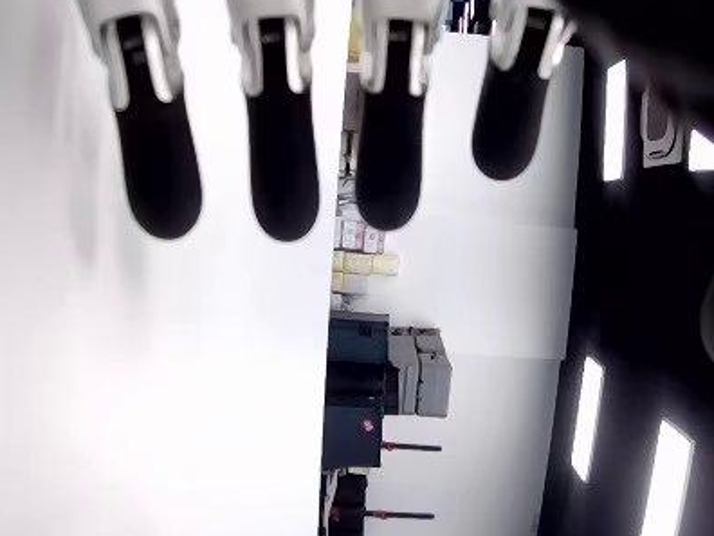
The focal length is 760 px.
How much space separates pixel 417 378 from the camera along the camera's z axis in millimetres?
3840

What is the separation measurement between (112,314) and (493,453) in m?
4.812

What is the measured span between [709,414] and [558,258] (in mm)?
1669

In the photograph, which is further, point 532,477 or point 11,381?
point 532,477

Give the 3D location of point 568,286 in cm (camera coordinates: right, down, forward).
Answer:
(132.6, 10.4, 461.3)

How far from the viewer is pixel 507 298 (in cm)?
459.0

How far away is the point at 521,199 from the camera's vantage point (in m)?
4.523

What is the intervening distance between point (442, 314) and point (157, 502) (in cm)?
446.6

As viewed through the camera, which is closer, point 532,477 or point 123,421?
point 123,421

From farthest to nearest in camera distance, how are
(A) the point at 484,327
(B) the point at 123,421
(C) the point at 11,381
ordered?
1. (A) the point at 484,327
2. (B) the point at 123,421
3. (C) the point at 11,381

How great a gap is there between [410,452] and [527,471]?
2.640 feet

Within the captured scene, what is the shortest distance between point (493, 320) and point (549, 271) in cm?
46.5

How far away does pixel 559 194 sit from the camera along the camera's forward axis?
4.532m

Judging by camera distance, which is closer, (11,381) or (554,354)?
(11,381)

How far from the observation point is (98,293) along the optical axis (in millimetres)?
116

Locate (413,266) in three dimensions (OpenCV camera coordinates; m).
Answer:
(0.339, -0.012, 4.536)

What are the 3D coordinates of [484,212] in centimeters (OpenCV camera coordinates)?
(76.5, -34.3, 452.3)

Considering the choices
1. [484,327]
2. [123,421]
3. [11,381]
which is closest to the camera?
[11,381]

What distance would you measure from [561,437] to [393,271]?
1.539m

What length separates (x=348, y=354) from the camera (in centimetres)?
389.0

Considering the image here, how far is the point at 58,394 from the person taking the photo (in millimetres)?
101

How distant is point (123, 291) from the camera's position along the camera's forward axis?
0.129 metres

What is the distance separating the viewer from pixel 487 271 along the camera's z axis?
4.564 metres
